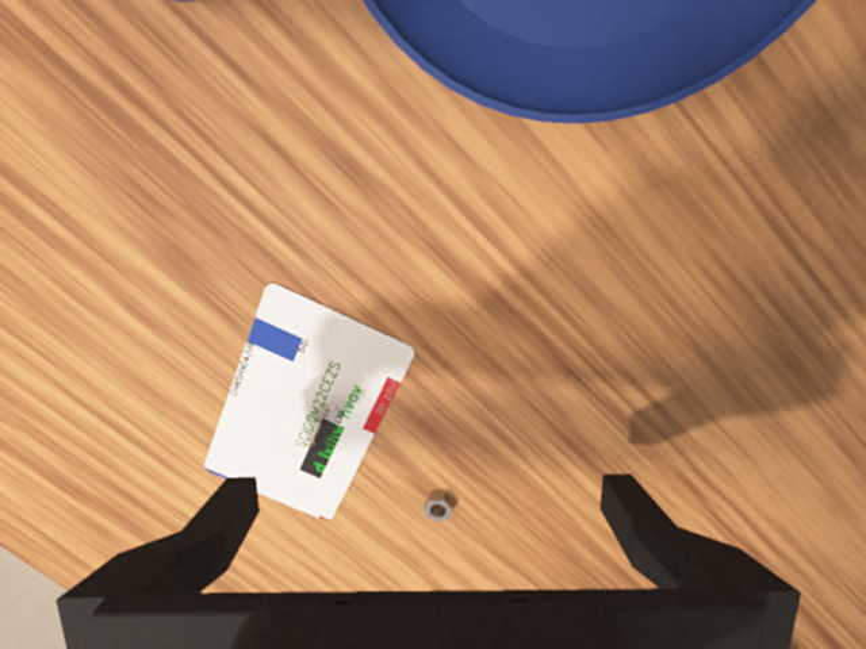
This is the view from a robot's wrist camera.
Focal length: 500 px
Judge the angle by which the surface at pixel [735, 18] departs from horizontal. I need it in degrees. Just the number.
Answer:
22
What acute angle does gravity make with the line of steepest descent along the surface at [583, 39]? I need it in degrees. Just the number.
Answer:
90
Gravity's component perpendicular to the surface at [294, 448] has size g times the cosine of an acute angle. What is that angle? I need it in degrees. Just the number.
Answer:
0
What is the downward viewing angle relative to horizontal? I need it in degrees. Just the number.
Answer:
67
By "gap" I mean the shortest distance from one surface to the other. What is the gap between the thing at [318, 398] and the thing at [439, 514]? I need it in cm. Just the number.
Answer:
2.9
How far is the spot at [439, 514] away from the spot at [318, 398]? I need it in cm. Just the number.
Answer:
6.4
